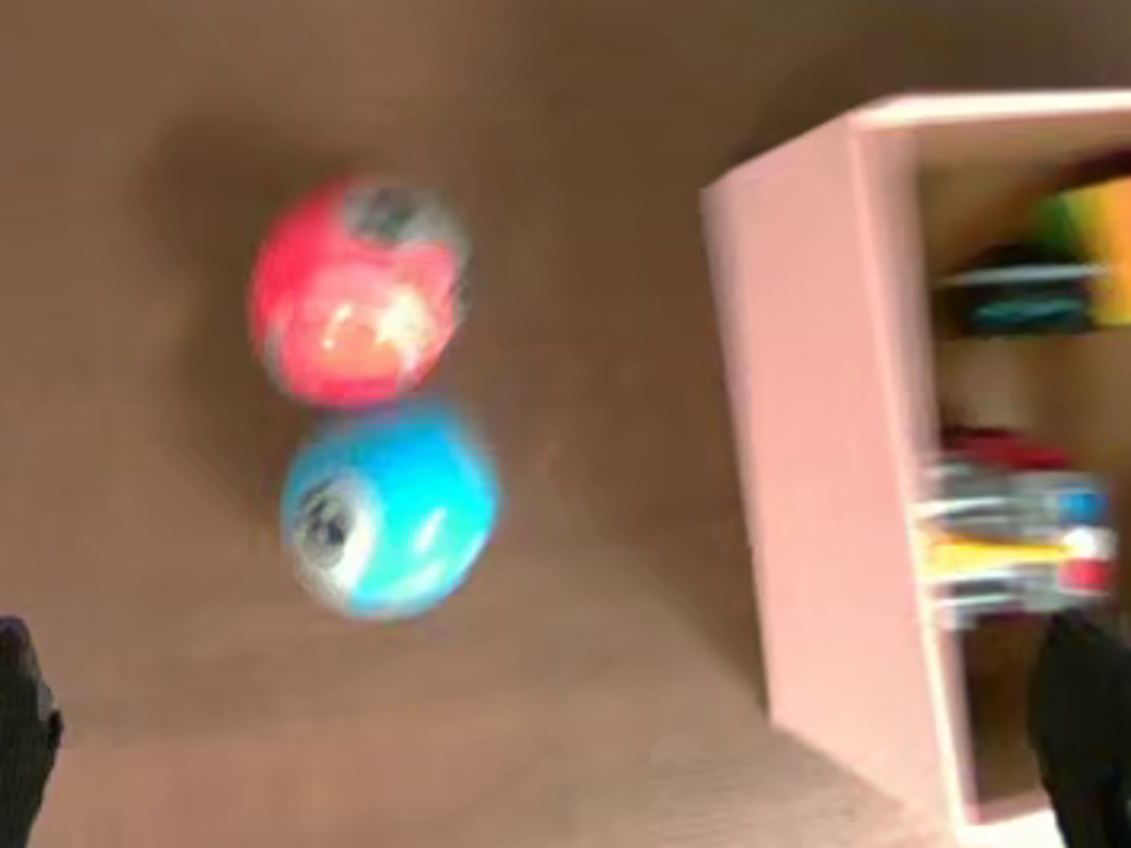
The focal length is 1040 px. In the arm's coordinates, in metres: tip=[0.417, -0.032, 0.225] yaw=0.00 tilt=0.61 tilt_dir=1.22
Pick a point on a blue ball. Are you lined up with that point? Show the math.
Blue ball: at (390, 505)
Where the gripper would land if it went straight down: (382, 511)
Error right in the image ≈ 0.002 m
Error up in the image ≈ 0.002 m
Image right, in the arm's axes = (cos(yaw), sin(yaw)) = (cos(0.00), sin(0.00)) = (1.000, 0.000)
Image up, in the arm's axes = (-sin(yaw), cos(yaw)) = (0.000, 1.000)
Move = error right × image right + error up × image up = 0.002 × (1.000, 0.000) + 0.002 × (0.000, 1.000) = (0.002, 0.002) m
New position = tip + move = (0.417, -0.032) + (0.002, 0.002) = (0.419, -0.030) m
Distance to move = √(0.002² + 0.002²) = 0.003 m
Lined up (within 0.02 m)? 0.003 < 0.02, so yes
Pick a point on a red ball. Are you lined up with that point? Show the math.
Red ball: at (361, 269)
Where the gripper would land if it went straight down: (382, 511)
Error right in the image ≈ -0.007 m
Error up in the image ≈ 0.063 m
Image right, in the arm's axes = (cos(yaw), sin(yaw)) = (cos(0.00), sin(0.00)) = (1.000, 0.000)
Image up, in the arm's axes = (-sin(yaw), cos(yaw)) = (0.000, 1.000)
Move = error right × image right + error up × image up = -0.007 × (1.000, 0.000) + 0.063 × (0.000, 1.000) = (-0.007, 0.063) m
New position = tip + move = (0.417, -0.032) + (-0.007, 0.063) = (0.410, 0.031) m
Distance to move = √((-0.007)² + 0.063²) = 0.063 m
Lined up (within 0.02 m)? 0.063 ≥ 0.02, so no
